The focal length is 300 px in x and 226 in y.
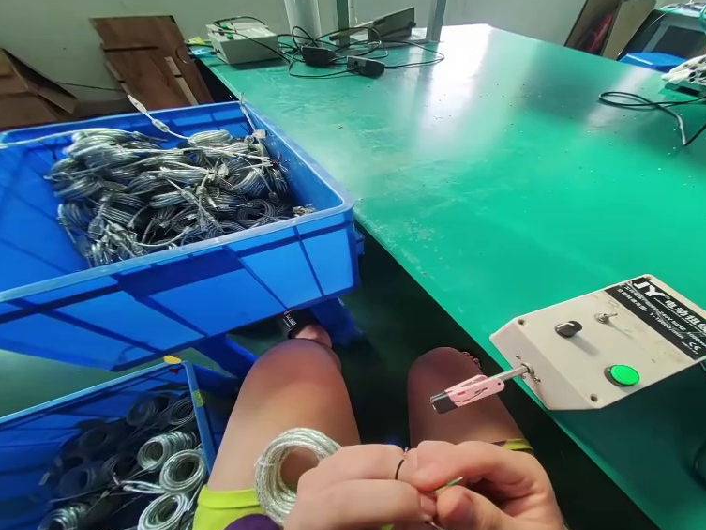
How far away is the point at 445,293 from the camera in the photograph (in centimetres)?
30.9

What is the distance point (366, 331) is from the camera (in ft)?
3.25

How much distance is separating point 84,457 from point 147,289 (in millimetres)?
1010

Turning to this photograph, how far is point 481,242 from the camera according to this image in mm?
359

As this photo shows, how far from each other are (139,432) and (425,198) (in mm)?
1045

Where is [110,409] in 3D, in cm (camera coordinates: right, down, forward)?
(-64.0, 51.1, 83.9)

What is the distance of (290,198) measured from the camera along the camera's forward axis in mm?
625

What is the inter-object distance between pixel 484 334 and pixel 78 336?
1.512 feet

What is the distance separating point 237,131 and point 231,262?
1.581 feet

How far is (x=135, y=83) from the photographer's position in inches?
77.81

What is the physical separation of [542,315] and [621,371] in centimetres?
6.7

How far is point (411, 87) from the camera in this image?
0.72 meters

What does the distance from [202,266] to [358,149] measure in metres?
0.37

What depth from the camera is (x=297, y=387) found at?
316 mm

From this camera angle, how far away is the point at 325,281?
1.638ft

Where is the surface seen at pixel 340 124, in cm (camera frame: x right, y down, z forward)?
(-2.1, -35.9, 59.4)

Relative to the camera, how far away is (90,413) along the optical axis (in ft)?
2.70

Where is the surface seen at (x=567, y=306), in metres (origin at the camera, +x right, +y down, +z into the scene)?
(0.179, 0.046, 0.228)
